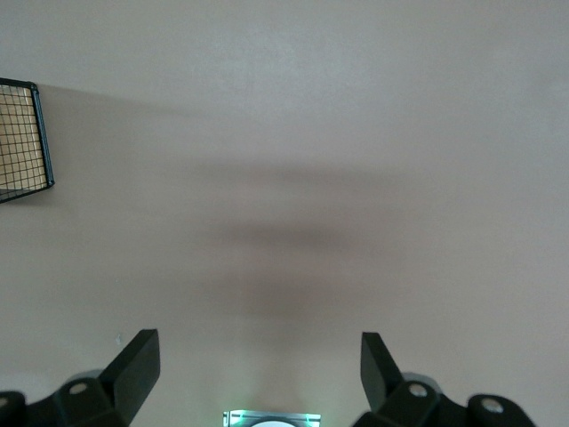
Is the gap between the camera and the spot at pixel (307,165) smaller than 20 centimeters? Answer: no
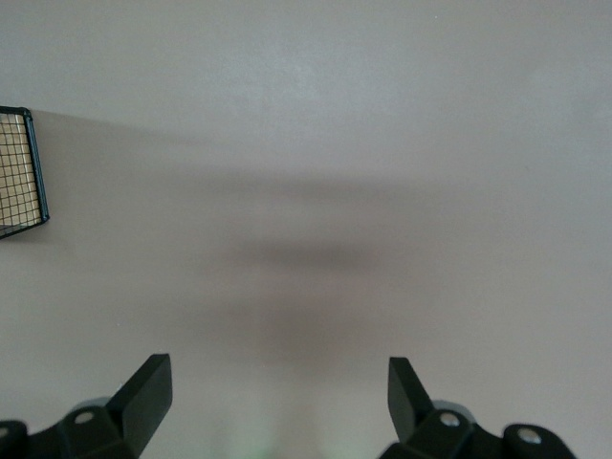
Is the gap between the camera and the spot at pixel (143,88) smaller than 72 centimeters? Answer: yes
